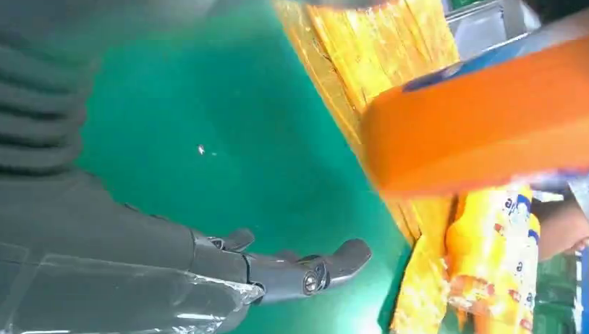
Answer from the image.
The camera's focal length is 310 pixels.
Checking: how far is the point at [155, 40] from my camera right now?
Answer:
Approx. 16.7cm.
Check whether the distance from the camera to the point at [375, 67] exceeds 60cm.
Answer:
No.
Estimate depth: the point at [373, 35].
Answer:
Approx. 32.9cm.
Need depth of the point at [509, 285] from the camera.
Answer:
Approx. 47.1cm.
